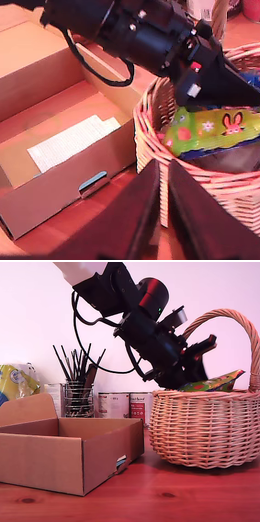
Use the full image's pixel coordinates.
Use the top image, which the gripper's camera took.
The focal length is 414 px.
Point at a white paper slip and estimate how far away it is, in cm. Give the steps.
Location: (72, 141)
Opposite edges: (34, 161), (115, 118)
Size in pixels = sqrt((115 - 34)^2 + (161 - 118)^2) = 92 px
Physical size: about 11.5 cm
Distance = focal length * physical size / size in pixels = 414 * 11.5 / 92 = 51.8 cm
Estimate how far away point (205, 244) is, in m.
0.082
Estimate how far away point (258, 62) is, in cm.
43.9
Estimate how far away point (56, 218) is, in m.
0.437
